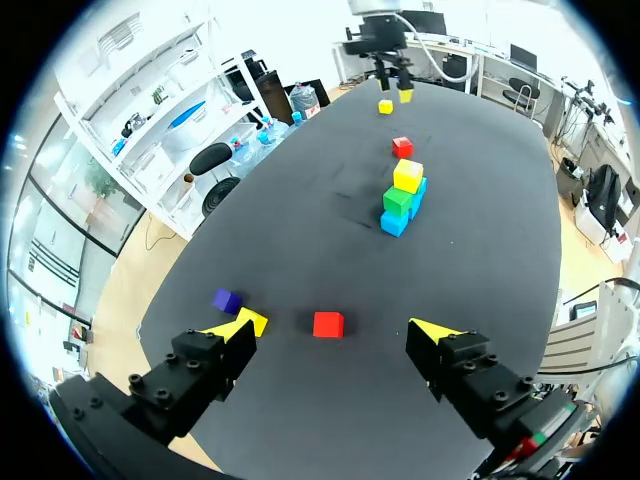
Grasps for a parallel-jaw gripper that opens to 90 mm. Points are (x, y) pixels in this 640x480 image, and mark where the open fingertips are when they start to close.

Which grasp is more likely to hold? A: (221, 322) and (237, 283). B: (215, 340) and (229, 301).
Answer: A

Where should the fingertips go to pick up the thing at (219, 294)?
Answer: [[226, 322], [233, 284]]

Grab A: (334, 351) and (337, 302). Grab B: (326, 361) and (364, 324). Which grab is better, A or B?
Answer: A

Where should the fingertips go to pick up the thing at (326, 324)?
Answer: [[311, 326], [352, 326]]

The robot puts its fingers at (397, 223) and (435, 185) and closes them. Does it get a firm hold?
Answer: No

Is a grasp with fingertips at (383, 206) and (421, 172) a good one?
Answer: Yes

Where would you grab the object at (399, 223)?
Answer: [[390, 176], [426, 193]]

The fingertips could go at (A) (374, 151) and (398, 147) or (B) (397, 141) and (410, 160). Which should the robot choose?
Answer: B

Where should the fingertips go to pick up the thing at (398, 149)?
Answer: [[390, 153], [413, 148]]

